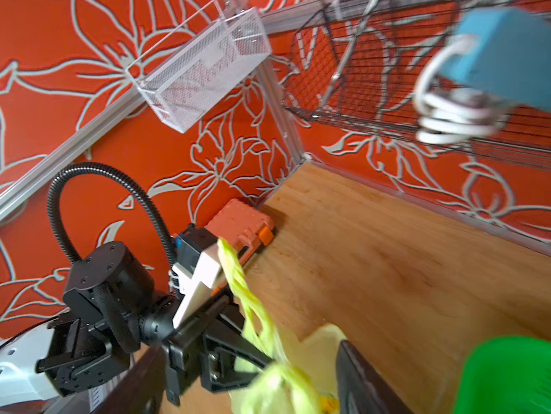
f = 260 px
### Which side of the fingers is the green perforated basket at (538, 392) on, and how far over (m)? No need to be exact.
Right 0.35 metres

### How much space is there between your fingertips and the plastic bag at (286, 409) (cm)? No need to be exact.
7 centimetres

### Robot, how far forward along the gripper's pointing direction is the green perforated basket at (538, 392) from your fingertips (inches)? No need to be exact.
5 inches

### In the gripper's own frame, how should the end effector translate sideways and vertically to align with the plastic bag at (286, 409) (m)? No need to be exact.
Right 0.02 metres, down 0.06 metres

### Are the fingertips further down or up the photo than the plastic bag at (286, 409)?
Up

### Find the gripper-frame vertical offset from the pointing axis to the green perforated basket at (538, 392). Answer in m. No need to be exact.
Down 0.24 metres

